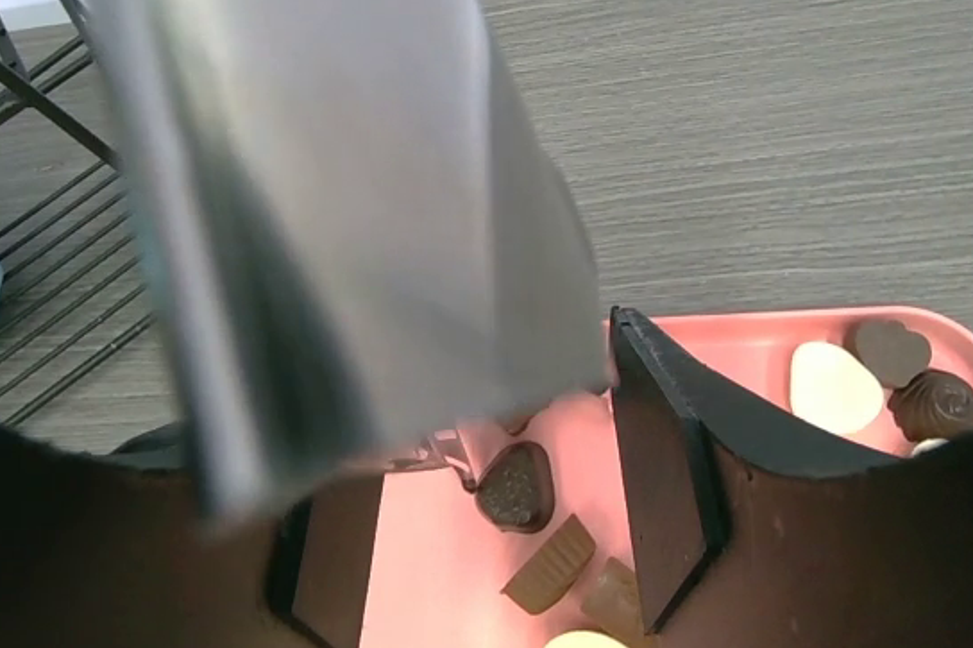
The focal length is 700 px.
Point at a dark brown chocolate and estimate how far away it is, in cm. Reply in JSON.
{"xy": [939, 405], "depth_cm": 24.3}
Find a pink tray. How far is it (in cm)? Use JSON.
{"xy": [439, 614], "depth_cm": 25.5}
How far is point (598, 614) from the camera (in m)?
0.236
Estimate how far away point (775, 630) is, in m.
0.063
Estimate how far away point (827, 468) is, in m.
0.066
